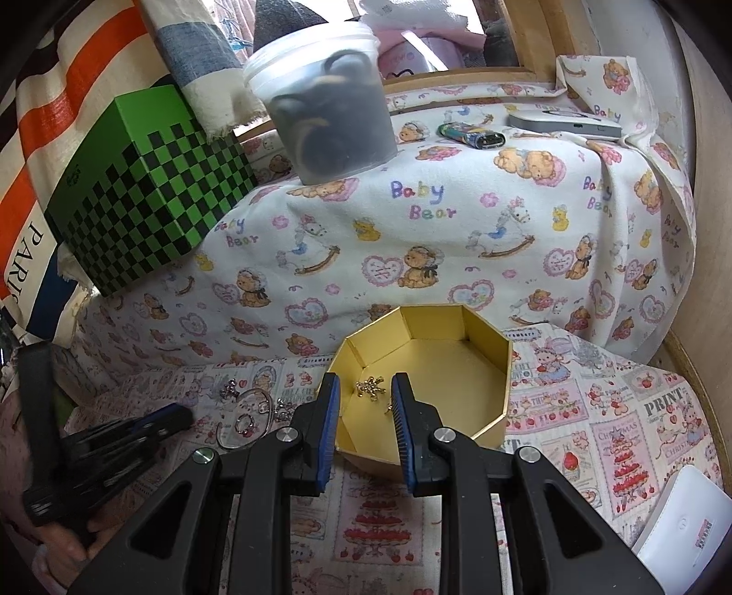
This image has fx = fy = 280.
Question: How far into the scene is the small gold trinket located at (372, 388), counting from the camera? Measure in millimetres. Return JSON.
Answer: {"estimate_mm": 198}

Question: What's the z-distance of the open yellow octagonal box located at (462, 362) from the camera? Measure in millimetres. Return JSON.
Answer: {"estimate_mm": 196}

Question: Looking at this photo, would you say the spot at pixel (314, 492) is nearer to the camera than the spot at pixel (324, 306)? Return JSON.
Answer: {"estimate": true}

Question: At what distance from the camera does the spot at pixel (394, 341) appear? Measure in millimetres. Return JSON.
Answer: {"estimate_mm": 223}

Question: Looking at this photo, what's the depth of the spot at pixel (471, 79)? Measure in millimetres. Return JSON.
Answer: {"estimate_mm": 195}

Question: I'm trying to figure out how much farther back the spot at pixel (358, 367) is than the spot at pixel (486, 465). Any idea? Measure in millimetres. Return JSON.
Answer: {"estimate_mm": 149}

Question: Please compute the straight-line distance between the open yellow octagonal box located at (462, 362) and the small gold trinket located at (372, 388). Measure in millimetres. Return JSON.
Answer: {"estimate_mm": 69}

